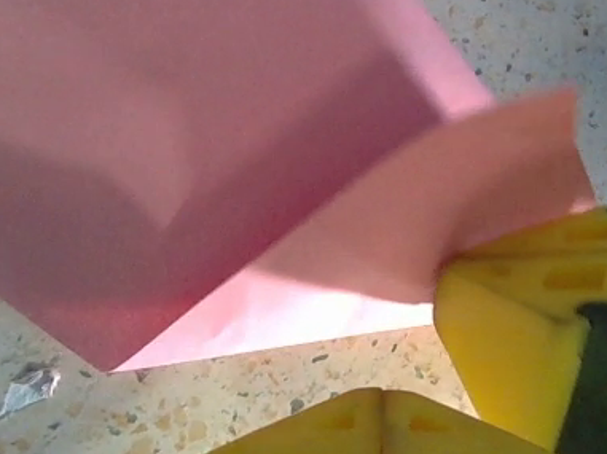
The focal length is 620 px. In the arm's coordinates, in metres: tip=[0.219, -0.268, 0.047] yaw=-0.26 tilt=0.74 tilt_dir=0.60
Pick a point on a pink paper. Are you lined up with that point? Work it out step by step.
Pink paper: at (144, 43)
Where the gripper would land, going straight down: (289, 378)
Gap right in the picture ≈ -0.030 m
Gap up in the picture ≈ 0.062 m
Picture right, in the arm's axes = (cos(yaw), sin(yaw)) = (cos(-0.26), sin(-0.26)) = (0.966, -0.257)
Picture up, in the arm's axes = (-sin(yaw), cos(yaw)) = (0.257, 0.966)
Move = gap right × picture right + gap up × picture up = -0.030 × (0.966, -0.257) + 0.062 × (0.257, 0.966) = (-0.013, 0.068) m
Goal = tip + move = (0.219, -0.268) + (-0.013, 0.068) = (0.206, -0.200) m
Length of the move = √((-0.013)² + 0.068²) = 0.069 m
Lined up (within 0.02 m)? 0.069 ≥ 0.02, so no
